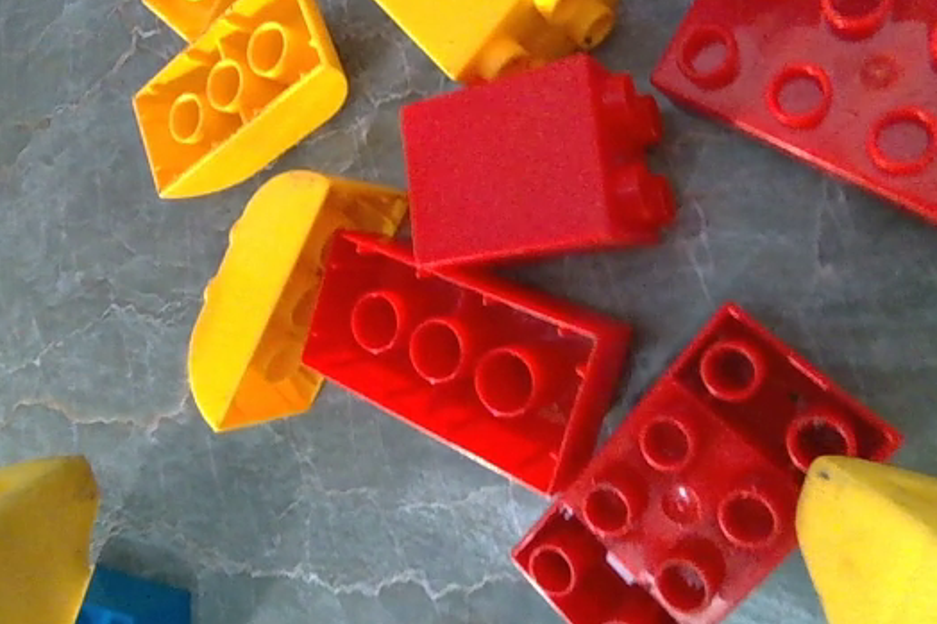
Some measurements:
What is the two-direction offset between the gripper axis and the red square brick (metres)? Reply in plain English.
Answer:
The lateral and vertical move bringing the gripper in line with the red square brick is 0.041 metres right and 0.016 metres down.
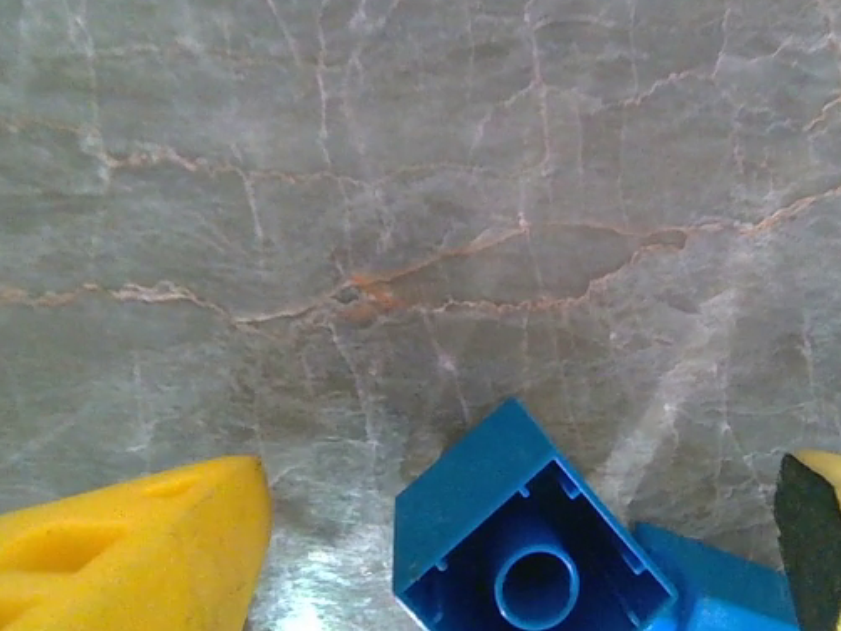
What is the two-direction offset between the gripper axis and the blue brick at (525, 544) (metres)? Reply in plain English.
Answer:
The lateral and vertical move bringing the gripper in line with the blue brick at (525, 544) is 0.001 metres right and 0.013 metres down.
